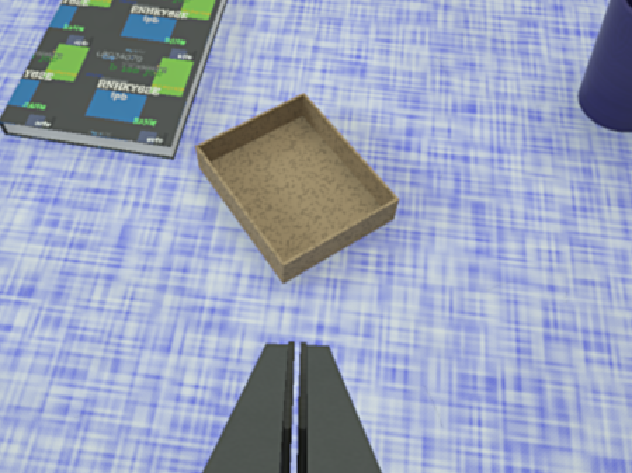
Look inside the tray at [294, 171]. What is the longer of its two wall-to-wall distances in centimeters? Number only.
10.3
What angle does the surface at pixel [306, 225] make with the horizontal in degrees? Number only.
0
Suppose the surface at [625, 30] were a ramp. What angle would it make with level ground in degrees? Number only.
83
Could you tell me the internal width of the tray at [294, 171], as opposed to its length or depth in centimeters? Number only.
8.3
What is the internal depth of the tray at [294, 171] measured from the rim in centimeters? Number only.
2.2
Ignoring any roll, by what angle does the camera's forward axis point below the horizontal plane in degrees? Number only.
59
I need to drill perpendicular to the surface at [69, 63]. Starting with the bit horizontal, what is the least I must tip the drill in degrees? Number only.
90
